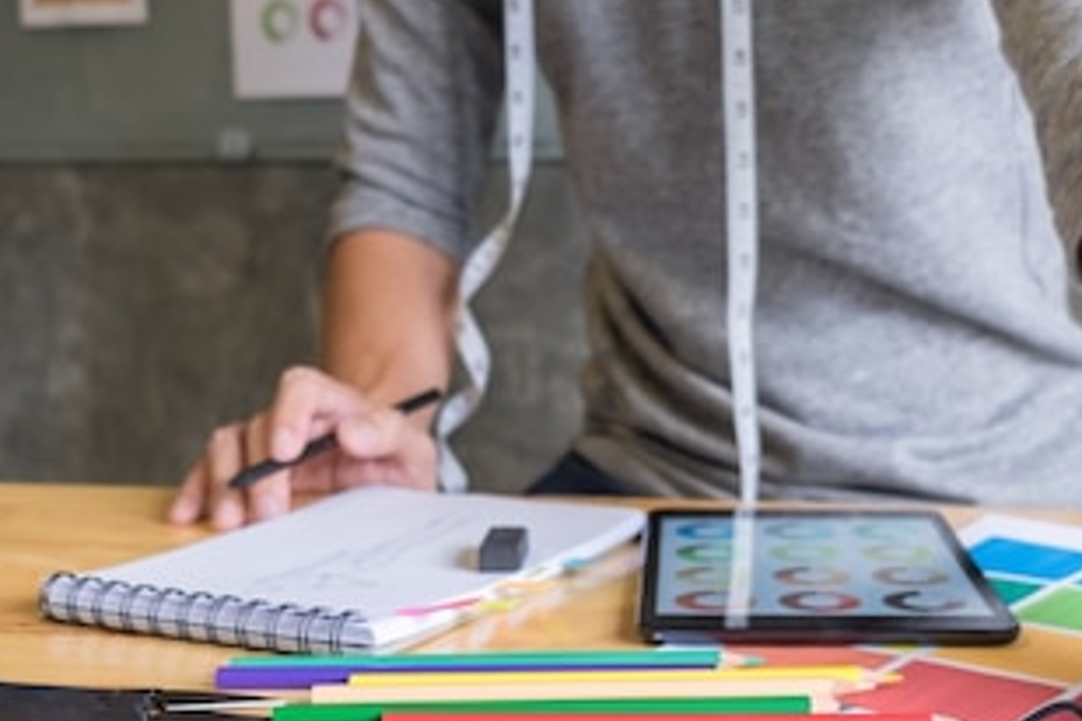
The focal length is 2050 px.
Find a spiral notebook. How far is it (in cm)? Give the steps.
Location: (344, 572)
Opposite edges: (43, 614), (639, 530)
Size in pixels = √((639 − 43)² + (614 − 530)²) = 602 px
Real size ≈ 21.1 cm
Distance = focal length × real size / size in pixels = 2050 × 21.1 / 602 = 71.9 cm
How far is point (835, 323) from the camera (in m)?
1.06
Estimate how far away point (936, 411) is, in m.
1.05
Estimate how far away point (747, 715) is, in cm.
54.7
